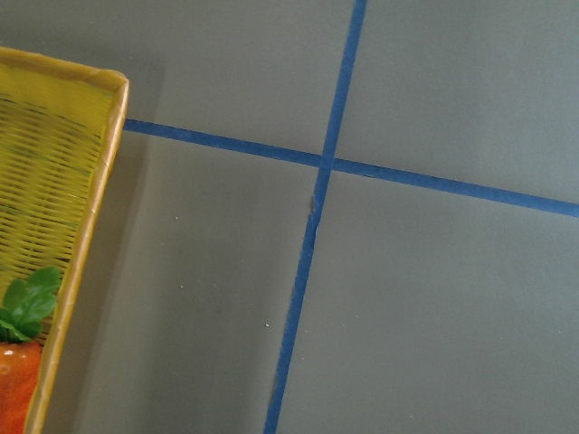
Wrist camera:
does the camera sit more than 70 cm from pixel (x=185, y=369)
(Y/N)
N
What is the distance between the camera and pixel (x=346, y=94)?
around 35 cm
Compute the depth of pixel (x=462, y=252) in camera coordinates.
around 34 cm
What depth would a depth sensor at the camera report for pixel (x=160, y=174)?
around 35 cm
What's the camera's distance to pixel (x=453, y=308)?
around 34 cm
